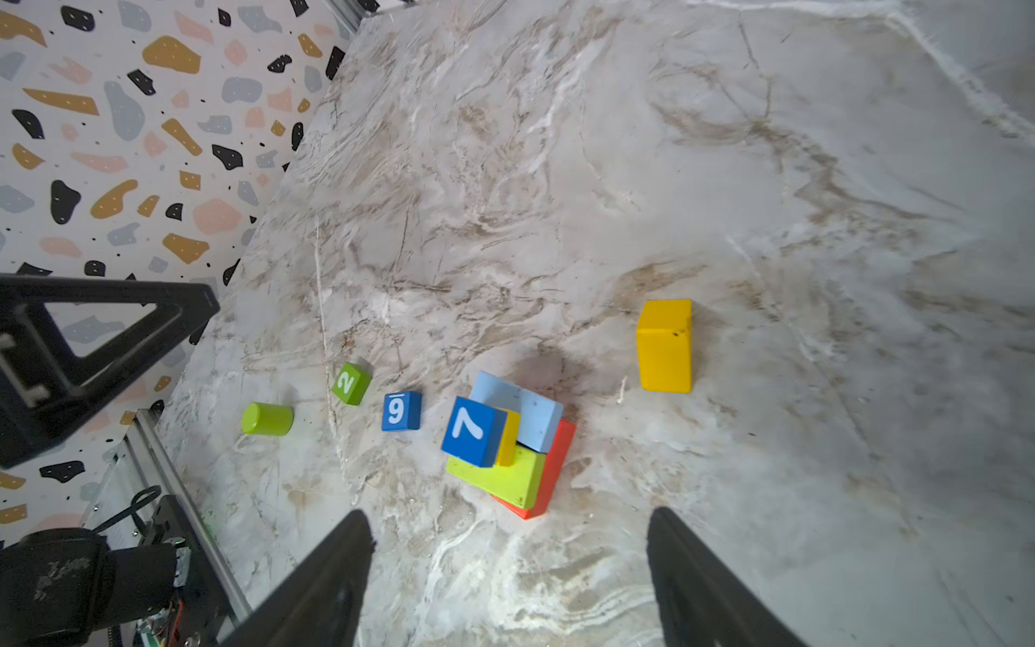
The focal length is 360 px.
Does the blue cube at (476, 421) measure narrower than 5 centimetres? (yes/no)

Yes

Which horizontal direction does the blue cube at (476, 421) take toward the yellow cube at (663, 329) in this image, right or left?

Right

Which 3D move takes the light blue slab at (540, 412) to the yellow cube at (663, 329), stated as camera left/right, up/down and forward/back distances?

7.2 centimetres to the right, then 4.6 centimetres up, then 0.2 centimetres back

